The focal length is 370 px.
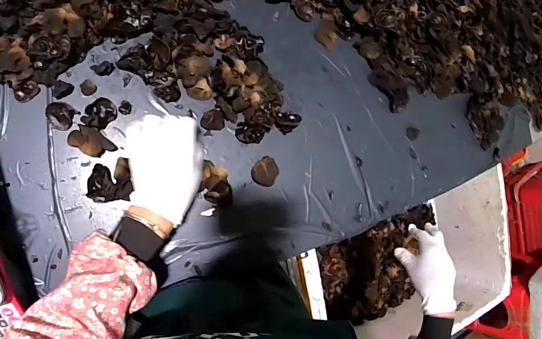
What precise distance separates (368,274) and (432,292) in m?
0.519

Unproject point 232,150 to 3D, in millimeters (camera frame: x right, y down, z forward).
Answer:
(-53, -25, 509)

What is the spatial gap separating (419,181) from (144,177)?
451mm

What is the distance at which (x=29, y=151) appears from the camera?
42.6 centimetres

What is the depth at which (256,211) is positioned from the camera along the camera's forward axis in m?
0.513

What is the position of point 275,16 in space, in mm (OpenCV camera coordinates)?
(18, -239, 546)

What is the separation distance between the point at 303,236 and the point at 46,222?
0.365 meters

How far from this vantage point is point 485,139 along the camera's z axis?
2.146 feet

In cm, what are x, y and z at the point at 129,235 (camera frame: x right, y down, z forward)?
(-14.8, 6.9, 36.4)

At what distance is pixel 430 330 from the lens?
1.448 ft

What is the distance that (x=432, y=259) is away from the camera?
0.488 metres

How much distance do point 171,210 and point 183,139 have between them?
8.4 centimetres

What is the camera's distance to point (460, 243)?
1058 millimetres

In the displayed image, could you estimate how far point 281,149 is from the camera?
1.738ft

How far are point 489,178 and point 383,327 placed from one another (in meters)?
0.503

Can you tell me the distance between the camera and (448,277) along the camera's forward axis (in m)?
0.478

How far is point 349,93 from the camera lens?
1.862 ft

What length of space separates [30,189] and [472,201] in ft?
3.581
